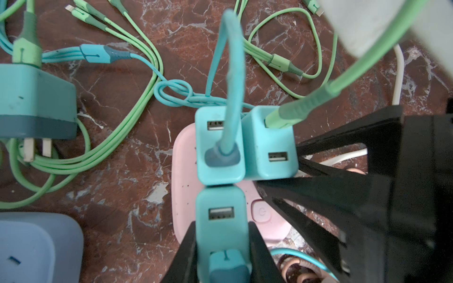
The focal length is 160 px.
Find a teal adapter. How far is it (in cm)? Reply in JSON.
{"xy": [269, 144], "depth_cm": 8.9}
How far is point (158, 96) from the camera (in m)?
0.133
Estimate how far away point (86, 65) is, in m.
0.158
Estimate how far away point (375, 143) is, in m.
0.096
